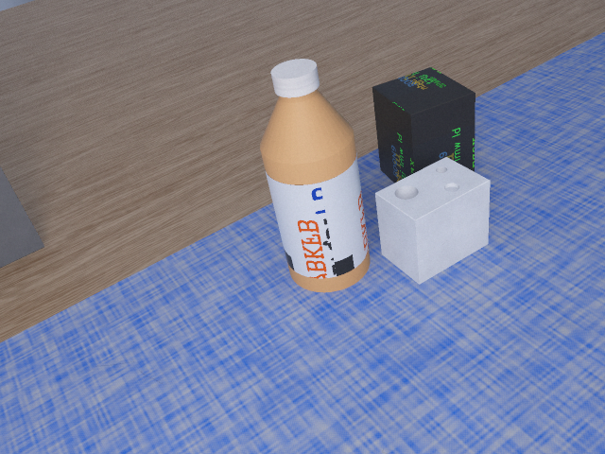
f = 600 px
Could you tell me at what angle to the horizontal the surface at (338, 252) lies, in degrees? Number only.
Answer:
90
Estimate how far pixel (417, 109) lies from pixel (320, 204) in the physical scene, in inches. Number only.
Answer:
5
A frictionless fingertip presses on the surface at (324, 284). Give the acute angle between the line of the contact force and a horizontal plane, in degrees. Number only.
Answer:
0
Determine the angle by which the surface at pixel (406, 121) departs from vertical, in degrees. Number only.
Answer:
0
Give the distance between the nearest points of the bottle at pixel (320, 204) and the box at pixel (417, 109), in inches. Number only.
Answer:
3
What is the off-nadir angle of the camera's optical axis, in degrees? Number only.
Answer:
53
